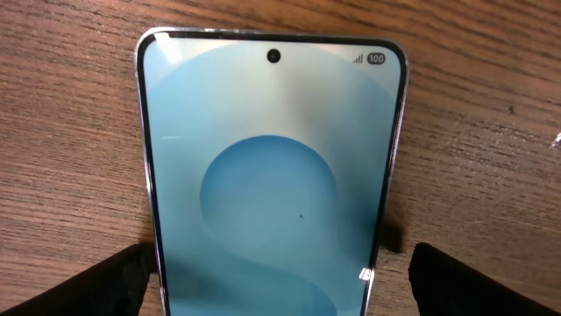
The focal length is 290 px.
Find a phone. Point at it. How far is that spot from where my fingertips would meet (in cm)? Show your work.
Where the fingertips would meet: at (278, 259), depth ~ 9.5 cm
Phone: at (272, 106), depth ~ 8.2 cm
Forward = object depth - fingertip depth = 8.2 - 9.5 = -1.3 cm
Right of the fingertips ~ -0.2 cm
Down from the fingertips ~ -4.9 cm
Straight-line distance = sqrt(forward**2 + right**2 + down**2) = sqrt((-1.3)**2 + (-0.2)**2 + (-4.9)**2) = 5.1 cm
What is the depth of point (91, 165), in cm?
8.8
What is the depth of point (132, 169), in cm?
9.0
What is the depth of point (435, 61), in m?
0.084
